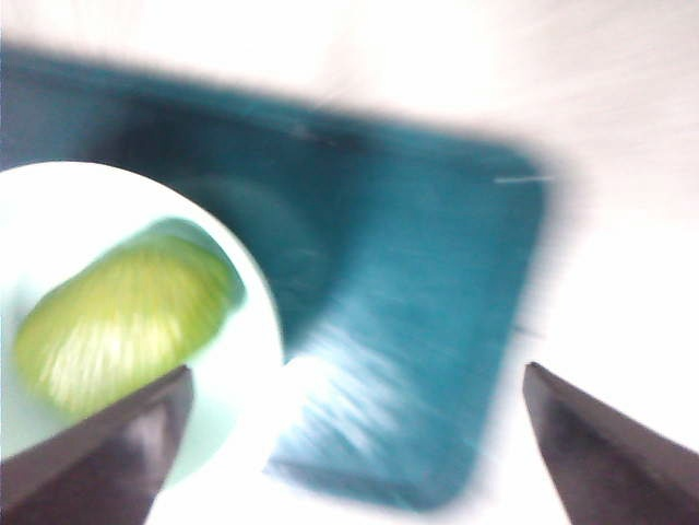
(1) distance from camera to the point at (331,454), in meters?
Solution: About 0.210 meters.
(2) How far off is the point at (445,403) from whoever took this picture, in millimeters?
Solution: About 205 millimeters.
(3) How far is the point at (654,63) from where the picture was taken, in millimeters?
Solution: About 182 millimeters.
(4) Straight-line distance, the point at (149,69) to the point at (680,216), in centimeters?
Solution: About 21.1 centimeters.
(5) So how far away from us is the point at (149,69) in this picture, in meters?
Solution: About 0.186 meters.
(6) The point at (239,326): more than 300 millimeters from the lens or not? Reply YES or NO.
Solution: NO.
